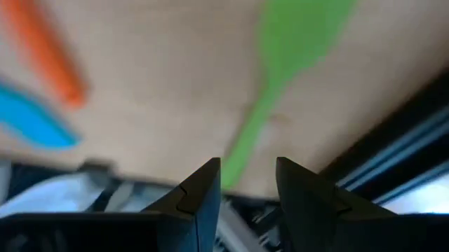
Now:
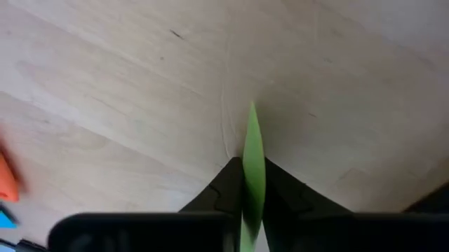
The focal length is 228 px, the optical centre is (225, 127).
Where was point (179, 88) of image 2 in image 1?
out of view
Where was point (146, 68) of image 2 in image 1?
out of view
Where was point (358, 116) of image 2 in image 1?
out of view
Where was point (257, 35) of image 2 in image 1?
out of view
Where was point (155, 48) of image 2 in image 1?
out of view
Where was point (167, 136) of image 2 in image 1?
out of view
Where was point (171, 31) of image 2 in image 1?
out of view
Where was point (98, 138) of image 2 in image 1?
out of view
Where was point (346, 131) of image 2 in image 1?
out of view
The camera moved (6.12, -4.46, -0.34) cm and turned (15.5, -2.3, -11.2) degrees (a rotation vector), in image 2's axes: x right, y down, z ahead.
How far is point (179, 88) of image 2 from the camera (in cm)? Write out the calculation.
In image 1: out of view, so can't triangulate
Estimated depth ~ 9.0 cm
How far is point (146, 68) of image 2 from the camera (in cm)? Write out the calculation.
In image 1: out of view, so can't triangulate
Estimated depth ~ 8.9 cm
